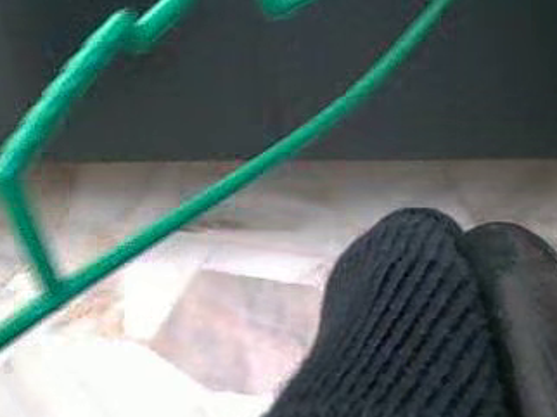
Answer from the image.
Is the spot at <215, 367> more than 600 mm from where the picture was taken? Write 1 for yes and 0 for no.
1

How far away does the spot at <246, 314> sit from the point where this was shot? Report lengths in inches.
It's roughly 44.6 in from the lens.

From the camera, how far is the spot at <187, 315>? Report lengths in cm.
113.9 cm.

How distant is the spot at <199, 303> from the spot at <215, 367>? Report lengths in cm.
That's roughly 14.4 cm.

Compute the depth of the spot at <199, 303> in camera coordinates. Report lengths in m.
About 1.160 m from the camera.

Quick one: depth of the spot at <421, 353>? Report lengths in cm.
I'd say 6.3 cm.

